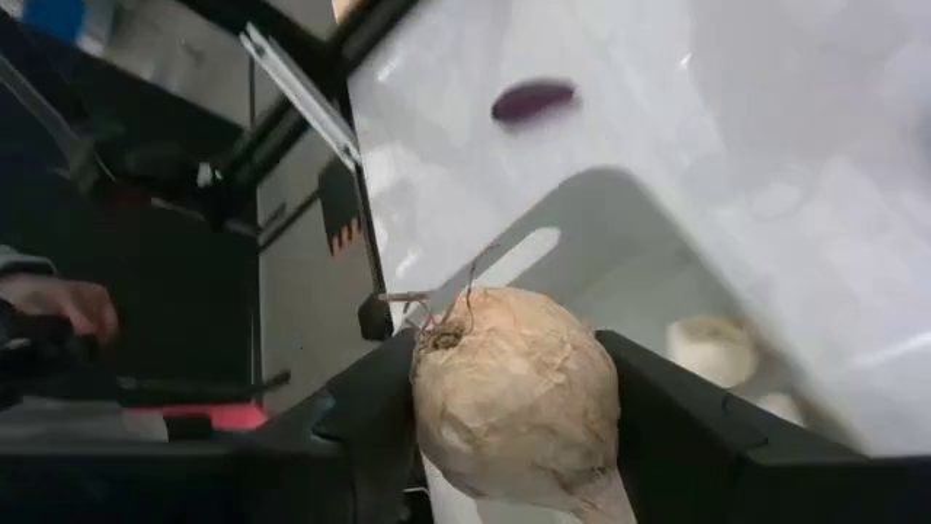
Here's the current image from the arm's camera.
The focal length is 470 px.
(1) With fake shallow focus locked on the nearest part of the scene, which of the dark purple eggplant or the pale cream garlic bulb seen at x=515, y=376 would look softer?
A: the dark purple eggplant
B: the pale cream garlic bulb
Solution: A: the dark purple eggplant
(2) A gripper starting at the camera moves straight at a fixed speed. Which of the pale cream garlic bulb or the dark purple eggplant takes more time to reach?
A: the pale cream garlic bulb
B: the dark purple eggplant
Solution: B: the dark purple eggplant
